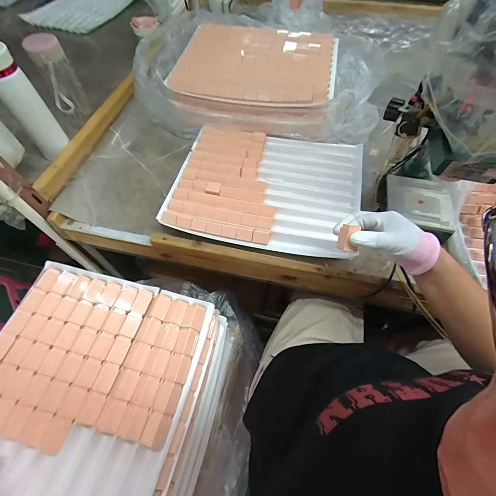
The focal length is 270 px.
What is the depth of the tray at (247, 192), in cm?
57.7
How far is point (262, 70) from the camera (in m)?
0.623
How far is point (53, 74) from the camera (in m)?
0.565
